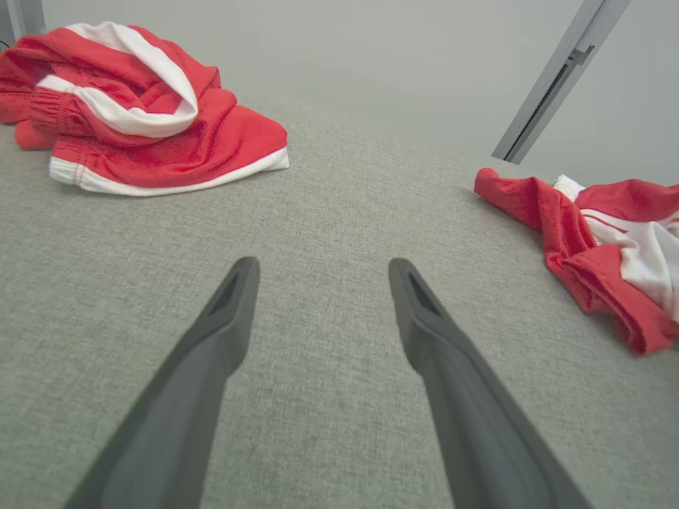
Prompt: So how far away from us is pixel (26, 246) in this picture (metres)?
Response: 0.164 m.

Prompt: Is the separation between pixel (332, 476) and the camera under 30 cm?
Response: Yes.

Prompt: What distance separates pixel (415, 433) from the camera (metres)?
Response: 0.150 m.

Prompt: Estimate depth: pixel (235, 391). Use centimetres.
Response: 14.3 cm.

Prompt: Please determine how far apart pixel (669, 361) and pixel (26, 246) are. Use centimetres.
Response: 37.6 cm.

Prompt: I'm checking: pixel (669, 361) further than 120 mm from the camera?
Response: Yes.

